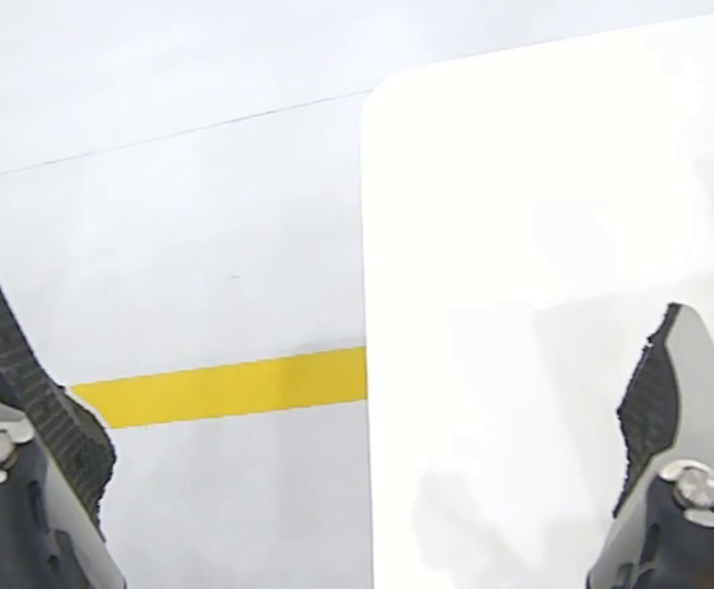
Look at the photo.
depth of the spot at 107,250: 1.33 m
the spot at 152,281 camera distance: 1.27 m
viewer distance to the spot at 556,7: 1.35 m
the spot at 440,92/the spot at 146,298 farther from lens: the spot at 146,298
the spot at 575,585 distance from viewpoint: 0.32 m
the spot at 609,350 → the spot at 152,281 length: 1.06 m
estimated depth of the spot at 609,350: 0.37 m
